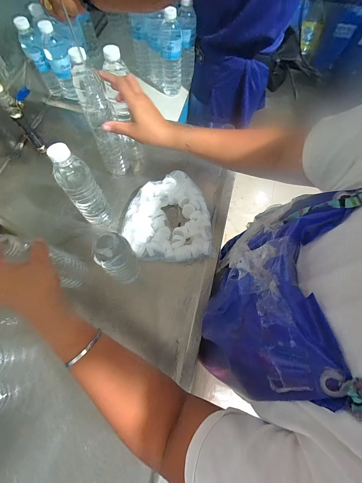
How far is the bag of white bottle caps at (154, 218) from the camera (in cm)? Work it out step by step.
Edge pixels: (121, 227), (211, 227)
Physical size: about 21.3 cm
Apparent size = 211 - 121 = 90 px
Focal length: about 210 px
Distance from the camera = focal length * physical size / apparent size = 210 * 21.3 / 90 = 49.7 cm
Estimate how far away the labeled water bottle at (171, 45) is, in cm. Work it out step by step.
Edge pixels: (171, 6), (171, 96)
Physical size: about 26.6 cm
Apparent size = 96 - 6 = 90 px
Distance from the camera = focal length * physical size / apparent size = 210 * 26.6 / 90 = 62.1 cm
